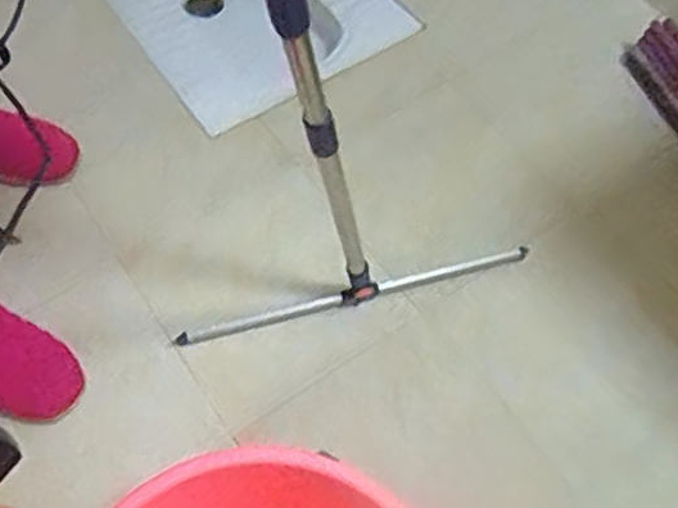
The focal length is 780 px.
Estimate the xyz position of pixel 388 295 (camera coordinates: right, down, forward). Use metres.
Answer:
(0.064, 0.054, 1.034)

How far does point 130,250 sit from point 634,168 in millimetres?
744

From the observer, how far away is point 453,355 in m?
1.013

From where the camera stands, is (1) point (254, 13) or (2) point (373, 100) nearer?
(2) point (373, 100)

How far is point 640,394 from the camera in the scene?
99.4 centimetres

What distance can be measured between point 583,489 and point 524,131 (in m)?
0.555

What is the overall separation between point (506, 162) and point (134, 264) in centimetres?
57.8

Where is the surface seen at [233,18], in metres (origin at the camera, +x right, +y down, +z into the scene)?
(-0.208, -0.462, 1.498)

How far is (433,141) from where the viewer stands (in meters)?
1.220

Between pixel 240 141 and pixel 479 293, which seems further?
pixel 240 141

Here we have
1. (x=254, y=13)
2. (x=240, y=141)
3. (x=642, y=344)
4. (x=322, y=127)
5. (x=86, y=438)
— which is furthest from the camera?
(x=254, y=13)

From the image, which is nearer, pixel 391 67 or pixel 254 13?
pixel 391 67

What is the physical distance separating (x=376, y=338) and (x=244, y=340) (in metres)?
0.171

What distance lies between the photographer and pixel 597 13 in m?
1.319

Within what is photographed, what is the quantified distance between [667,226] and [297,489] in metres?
0.635

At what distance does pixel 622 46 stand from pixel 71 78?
87.9cm

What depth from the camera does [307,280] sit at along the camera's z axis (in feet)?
3.517

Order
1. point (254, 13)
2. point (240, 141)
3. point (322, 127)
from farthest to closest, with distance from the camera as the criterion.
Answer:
point (254, 13) → point (240, 141) → point (322, 127)

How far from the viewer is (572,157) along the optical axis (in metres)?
1.203

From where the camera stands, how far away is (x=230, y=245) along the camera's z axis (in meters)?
1.102

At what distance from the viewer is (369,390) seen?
3.254 feet

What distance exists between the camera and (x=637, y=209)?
1.135 meters

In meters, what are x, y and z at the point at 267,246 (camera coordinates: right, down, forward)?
(-0.101, -0.010, 1.101)
